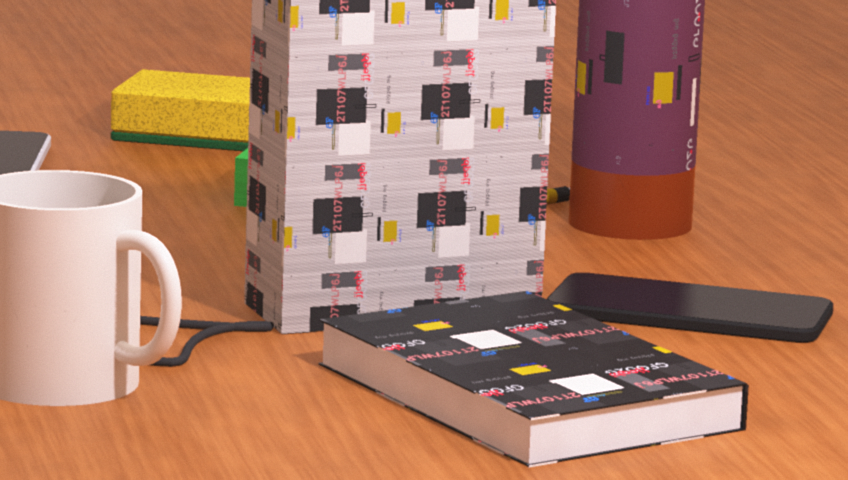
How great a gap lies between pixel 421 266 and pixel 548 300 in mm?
75

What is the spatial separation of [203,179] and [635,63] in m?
0.307

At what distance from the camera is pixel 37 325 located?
1.795 metres

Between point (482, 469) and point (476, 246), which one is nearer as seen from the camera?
point (482, 469)

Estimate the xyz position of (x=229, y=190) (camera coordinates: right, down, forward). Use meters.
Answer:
(-0.122, -0.031, 2.261)

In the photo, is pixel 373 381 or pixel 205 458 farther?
pixel 373 381

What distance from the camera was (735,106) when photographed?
2562 mm

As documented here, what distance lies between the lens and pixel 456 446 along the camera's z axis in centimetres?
176.5

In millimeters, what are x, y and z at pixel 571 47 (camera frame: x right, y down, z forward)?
(113, -147, 2748)

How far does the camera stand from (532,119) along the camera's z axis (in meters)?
1.969

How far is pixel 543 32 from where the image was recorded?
1958mm

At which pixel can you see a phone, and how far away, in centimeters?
[695,307], 200.1 centimeters

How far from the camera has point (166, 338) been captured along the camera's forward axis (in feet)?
5.885

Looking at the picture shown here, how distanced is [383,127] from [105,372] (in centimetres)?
22.6

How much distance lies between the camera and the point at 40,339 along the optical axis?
179.7cm

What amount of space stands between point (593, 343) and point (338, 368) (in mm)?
134

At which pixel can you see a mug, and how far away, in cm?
(76, 288), 179.3 cm

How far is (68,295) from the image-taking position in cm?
179.2

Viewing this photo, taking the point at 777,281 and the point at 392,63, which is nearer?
the point at 392,63
